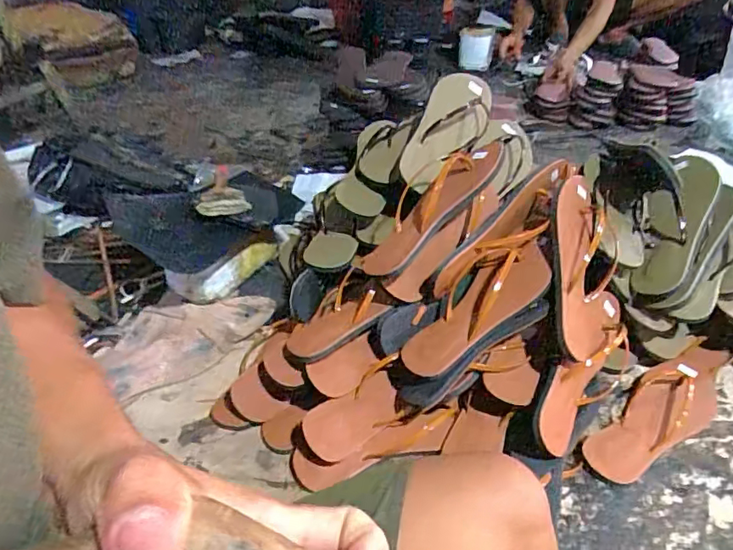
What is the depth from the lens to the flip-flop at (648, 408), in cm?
68.1
